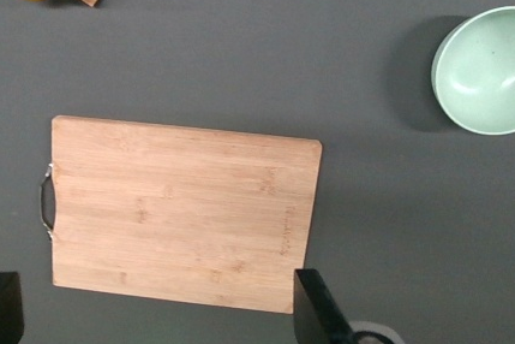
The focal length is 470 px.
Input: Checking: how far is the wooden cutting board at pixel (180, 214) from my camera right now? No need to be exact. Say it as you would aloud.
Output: five hundred ninety-six millimetres
